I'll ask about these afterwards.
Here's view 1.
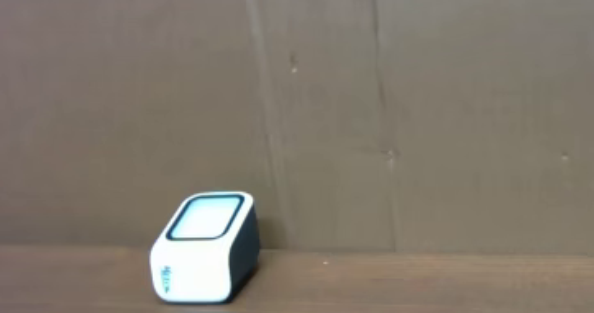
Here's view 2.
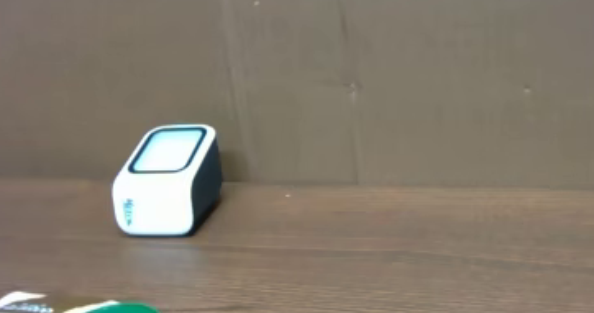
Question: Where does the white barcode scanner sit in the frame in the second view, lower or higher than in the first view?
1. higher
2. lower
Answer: 1.

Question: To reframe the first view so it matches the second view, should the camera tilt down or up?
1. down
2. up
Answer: 1.

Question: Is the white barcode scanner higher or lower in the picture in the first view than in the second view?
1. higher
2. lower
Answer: 2.

